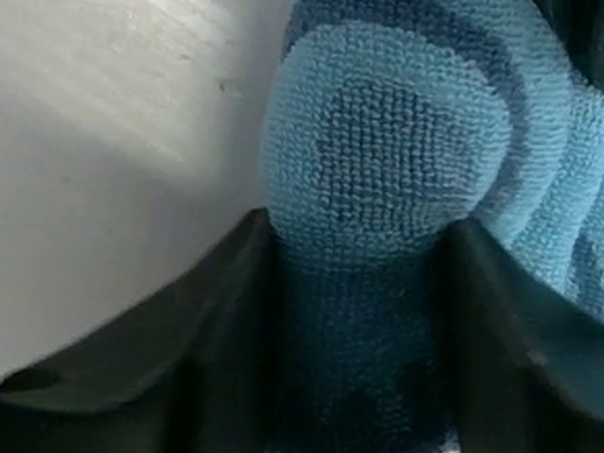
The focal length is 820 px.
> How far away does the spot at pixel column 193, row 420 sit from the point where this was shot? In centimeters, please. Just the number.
8.2
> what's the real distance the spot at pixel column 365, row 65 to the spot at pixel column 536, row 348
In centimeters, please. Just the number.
5.2
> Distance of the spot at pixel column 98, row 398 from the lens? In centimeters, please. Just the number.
6.9
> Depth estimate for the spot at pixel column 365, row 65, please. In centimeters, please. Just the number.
11.8
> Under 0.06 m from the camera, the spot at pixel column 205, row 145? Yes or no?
No
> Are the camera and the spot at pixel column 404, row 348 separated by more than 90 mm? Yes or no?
Yes
